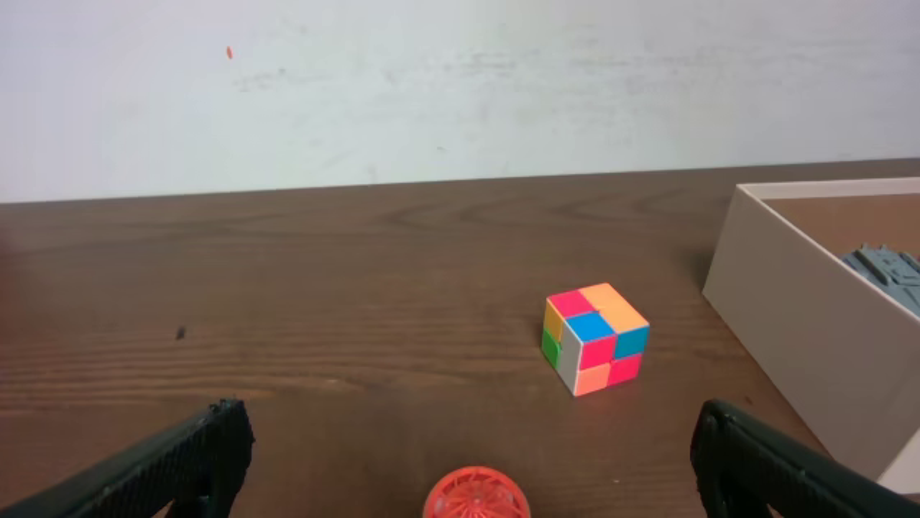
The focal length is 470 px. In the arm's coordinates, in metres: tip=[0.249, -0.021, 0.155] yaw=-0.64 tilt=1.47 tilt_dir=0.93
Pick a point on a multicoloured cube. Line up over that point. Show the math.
Multicoloured cube: at (595, 330)
Going straight down, the gripper lands: below the image
Error right in the image ≈ 0.082 m
Error up in the image ≈ 0.162 m
Image right, in the arm's axes = (cos(yaw), sin(yaw)) = (cos(-0.64), sin(-0.64)) = (0.802, -0.597)
Image up, in the arm's axes = (-sin(yaw), cos(yaw)) = (0.597, 0.802)
Move = error right · image right + error up · image up = 0.082 · (0.802, -0.597) + 0.162 · (0.597, 0.802) = (0.162, 0.081) m
Goal = tip + move = (0.249, -0.021) + (0.162, 0.081) = (0.411, 0.060) m
Length of the move = √(0.162² + 0.081²) = 0.181 m
Lined up already (within 0.02 m)? 0.181 ≥ 0.02, so no
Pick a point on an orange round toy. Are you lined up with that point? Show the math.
Orange round toy: at (475, 494)
Going straight down, the gripper lands: below the image
Error right in the image ≈ 0.005 m
Error up in the image ≈ 0.071 m
Image right, in the arm's axes = (cos(yaw), sin(yaw)) = (cos(-0.64), sin(-0.64)) = (0.802, -0.597)
Image up, in the arm's axes = (-sin(yaw), cos(yaw)) = (0.597, 0.802)
Move = error right · image right + error up · image up = 0.005 · (0.802, -0.597) + 0.071 · (0.597, 0.802) = (0.046, 0.054) m
Goal = tip + move = (0.249, -0.021) + (0.046, 0.054) = (0.295, 0.033) m
Length of the move = √(0.046² + 0.054²) = 0.071 m
Lined up (within 0.02 m)? 0.071 ≥ 0.02, so no
